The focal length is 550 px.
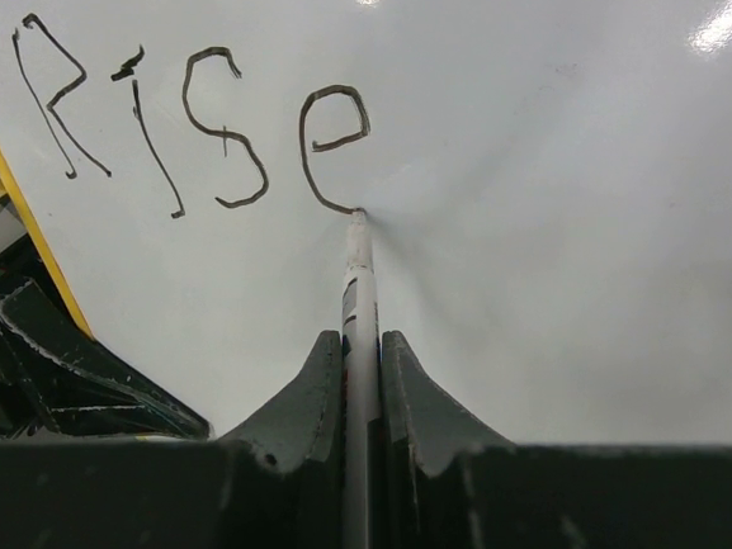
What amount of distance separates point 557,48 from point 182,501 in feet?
0.453

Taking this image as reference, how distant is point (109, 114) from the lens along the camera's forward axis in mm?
185

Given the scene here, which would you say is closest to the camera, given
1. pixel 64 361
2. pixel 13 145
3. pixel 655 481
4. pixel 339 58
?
pixel 655 481

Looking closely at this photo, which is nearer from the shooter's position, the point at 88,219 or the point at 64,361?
the point at 88,219

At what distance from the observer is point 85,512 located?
31 mm

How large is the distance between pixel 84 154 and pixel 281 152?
0.256 ft

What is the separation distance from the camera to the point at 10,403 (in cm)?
27.6

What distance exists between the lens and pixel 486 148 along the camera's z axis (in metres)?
0.156

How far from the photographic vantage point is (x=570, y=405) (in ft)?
0.688

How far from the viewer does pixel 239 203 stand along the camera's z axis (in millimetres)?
193

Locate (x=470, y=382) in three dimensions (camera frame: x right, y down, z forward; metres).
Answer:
(0.041, 0.043, 0.217)

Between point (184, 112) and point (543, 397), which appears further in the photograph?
point (543, 397)

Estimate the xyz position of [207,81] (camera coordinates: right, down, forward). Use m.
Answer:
(-0.048, -0.059, 0.167)

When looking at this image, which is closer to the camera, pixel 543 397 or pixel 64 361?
pixel 543 397

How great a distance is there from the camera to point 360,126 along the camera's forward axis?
162 millimetres

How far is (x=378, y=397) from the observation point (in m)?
0.098

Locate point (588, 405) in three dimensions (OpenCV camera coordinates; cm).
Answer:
(8.5, 5.0, 20.7)

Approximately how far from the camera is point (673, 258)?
161mm

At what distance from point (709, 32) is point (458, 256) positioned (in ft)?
0.295

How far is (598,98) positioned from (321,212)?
91 millimetres

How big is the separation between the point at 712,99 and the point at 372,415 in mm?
115

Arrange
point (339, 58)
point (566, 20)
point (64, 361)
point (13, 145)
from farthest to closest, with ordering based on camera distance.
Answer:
point (64, 361) → point (13, 145) → point (339, 58) → point (566, 20)

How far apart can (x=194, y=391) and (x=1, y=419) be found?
100 mm
